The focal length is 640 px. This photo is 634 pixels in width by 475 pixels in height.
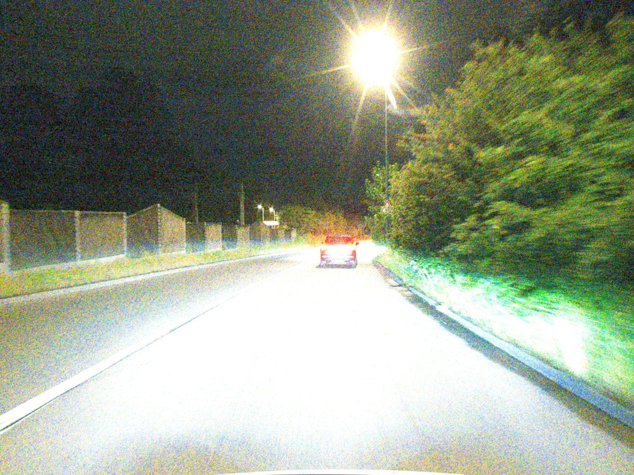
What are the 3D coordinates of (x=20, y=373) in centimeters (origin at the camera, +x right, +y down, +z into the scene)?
(-327, 143, 705)

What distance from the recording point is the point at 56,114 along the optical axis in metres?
79.1

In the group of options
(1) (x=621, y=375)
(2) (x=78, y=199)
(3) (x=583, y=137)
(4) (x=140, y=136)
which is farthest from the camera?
(4) (x=140, y=136)

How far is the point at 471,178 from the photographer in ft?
49.2

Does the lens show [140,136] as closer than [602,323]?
No

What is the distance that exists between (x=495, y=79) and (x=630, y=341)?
6.40 metres

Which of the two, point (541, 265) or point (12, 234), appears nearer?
point (541, 265)

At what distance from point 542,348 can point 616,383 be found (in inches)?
70.0

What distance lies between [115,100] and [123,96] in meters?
4.26

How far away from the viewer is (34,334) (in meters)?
9.78

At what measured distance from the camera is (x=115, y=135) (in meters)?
77.1

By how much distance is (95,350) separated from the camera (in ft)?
27.4

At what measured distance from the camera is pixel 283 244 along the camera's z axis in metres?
57.3

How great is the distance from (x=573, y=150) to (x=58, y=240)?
14839 mm

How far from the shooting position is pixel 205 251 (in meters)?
35.7

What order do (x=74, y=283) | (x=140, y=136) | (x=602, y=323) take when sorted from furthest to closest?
1. (x=140, y=136)
2. (x=74, y=283)
3. (x=602, y=323)

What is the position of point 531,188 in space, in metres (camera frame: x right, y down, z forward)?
(3.14, -0.68, 9.34)

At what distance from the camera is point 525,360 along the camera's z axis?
7973 mm

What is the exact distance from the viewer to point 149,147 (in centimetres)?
7746

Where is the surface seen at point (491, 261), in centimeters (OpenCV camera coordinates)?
(267, 35, 981)

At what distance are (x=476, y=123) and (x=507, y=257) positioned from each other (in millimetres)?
3996

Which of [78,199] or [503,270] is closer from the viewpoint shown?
[503,270]

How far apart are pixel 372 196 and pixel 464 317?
35.8m
